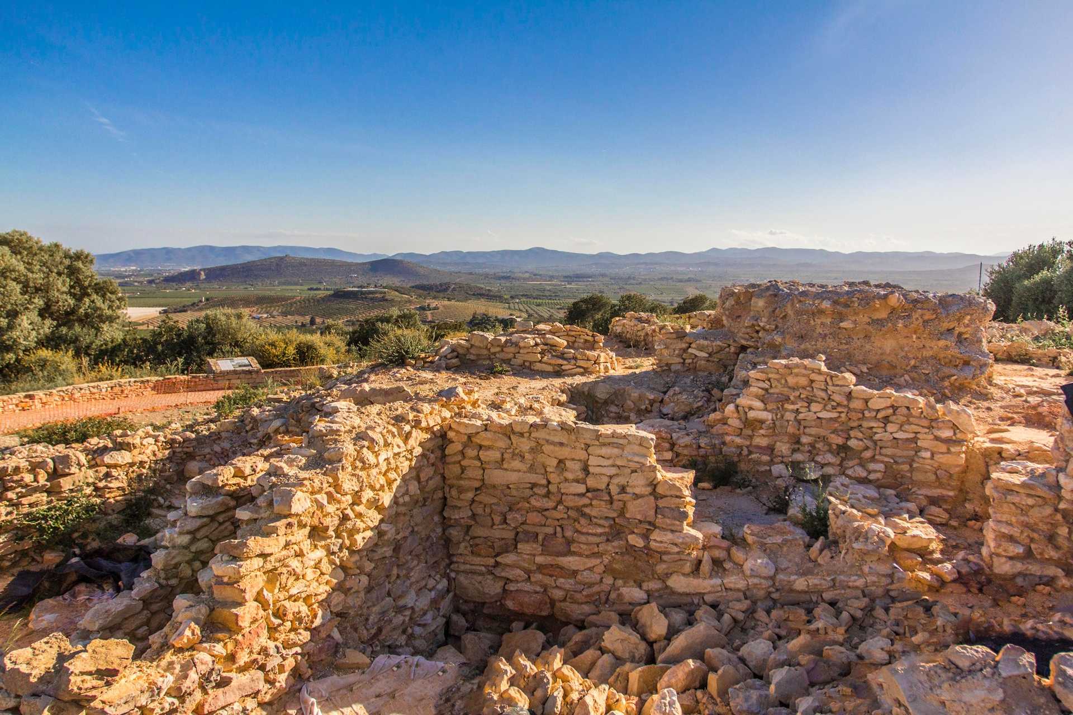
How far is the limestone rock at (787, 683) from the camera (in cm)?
380.3
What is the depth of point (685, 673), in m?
4.027
